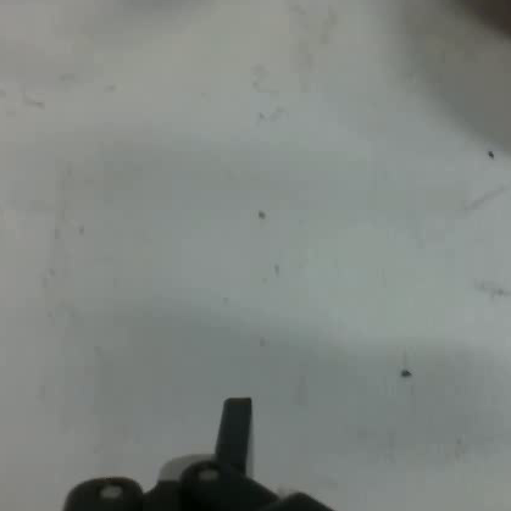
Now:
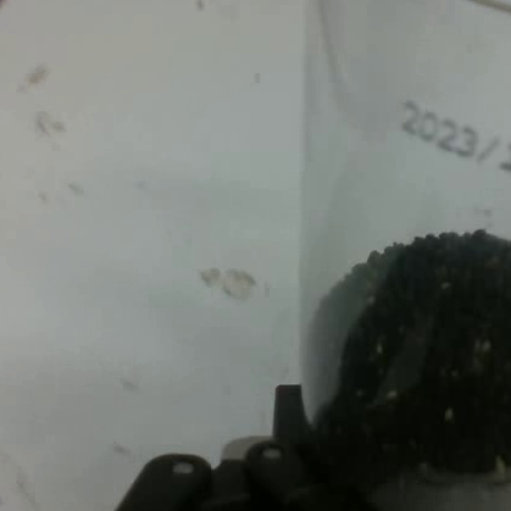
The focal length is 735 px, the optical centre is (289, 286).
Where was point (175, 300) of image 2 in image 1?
out of view
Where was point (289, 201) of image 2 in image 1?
out of view
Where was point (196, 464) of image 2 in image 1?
on the gripper
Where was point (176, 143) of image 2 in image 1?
out of view
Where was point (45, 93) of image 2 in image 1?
out of view
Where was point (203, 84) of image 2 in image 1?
out of view
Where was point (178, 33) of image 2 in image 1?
out of view
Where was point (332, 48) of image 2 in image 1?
out of view
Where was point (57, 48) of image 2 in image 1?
out of view
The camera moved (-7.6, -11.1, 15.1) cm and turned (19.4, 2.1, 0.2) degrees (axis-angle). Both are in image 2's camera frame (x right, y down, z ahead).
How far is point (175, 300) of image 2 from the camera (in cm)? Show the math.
In image 1: out of view, so can't triangulate
Depth by eye ≈ 27.0 cm
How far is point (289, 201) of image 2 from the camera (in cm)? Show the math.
In image 1: out of view, so can't triangulate
Depth by eye ≈ 30.3 cm
